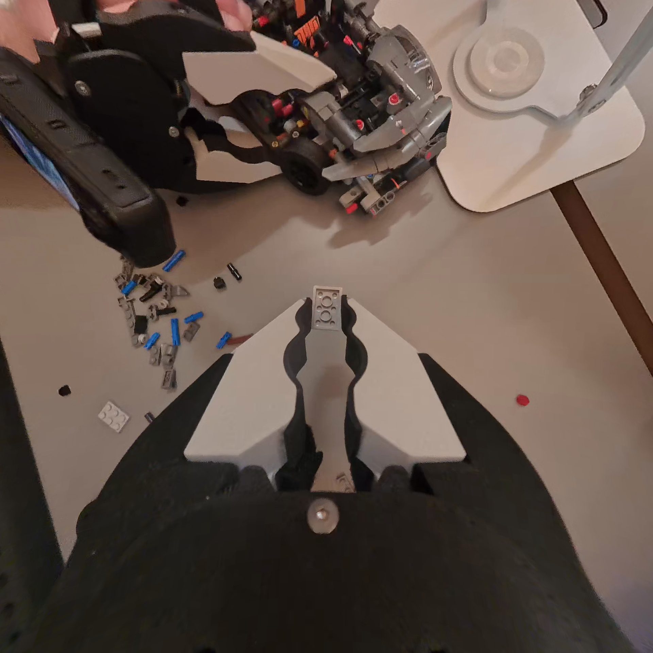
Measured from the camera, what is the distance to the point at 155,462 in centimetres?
6.1

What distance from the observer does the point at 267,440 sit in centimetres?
6.6

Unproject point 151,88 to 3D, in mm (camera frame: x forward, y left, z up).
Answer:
(145, 93, 126)

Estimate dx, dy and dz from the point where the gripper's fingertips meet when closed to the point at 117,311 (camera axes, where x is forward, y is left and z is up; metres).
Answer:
(0.095, 0.189, -0.001)

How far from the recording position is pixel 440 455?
6.4 centimetres

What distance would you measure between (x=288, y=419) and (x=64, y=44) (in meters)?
0.193

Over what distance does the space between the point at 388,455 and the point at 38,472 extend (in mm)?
330

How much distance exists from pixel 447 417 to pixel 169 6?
21.3cm

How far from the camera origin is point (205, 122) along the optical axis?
208 millimetres

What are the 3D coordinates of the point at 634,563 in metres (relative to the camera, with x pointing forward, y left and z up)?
(0.203, -0.228, -0.176)

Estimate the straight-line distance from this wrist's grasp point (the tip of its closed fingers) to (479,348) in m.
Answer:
0.148

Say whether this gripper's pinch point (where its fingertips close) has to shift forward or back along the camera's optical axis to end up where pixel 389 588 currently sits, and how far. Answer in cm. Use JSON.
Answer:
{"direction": "back", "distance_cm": 11.1}

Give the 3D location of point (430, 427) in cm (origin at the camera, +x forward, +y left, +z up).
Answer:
(7.0, -2.6, -2.6)

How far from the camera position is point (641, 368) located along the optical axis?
0.704 ft

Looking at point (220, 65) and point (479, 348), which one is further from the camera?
point (479, 348)

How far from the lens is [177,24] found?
5.19 inches

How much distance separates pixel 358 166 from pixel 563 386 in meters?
0.231

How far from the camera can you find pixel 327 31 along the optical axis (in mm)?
189

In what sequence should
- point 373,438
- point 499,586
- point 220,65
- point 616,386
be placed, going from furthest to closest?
point 616,386 > point 220,65 > point 373,438 > point 499,586

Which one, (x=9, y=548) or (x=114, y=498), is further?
(x=9, y=548)

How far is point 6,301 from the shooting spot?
255 mm

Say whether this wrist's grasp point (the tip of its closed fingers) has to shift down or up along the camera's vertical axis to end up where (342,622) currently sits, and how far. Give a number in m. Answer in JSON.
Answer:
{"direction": "down", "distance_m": 0.056}

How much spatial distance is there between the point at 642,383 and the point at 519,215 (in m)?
0.163

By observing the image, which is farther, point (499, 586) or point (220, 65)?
point (220, 65)

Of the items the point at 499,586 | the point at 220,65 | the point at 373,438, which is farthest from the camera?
the point at 220,65

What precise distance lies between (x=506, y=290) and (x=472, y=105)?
16.4 cm

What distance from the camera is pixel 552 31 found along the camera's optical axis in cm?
23.8
